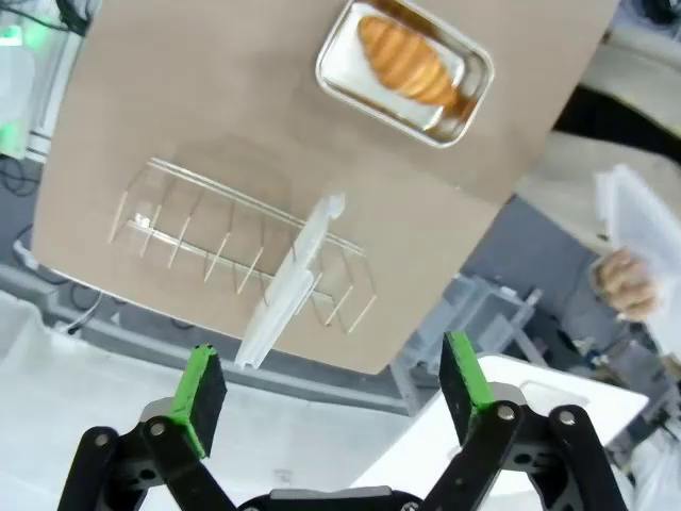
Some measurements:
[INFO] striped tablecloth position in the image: not visible
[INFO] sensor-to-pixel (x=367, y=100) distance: 43.1cm
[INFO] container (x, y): (x=470, y=100)
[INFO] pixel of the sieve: no sieve visible
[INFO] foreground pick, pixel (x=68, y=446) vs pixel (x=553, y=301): pixel (x=68, y=446)
